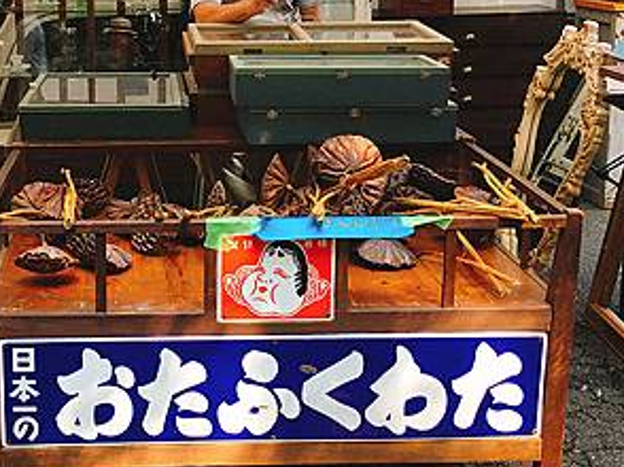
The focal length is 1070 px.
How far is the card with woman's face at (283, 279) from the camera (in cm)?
257.2
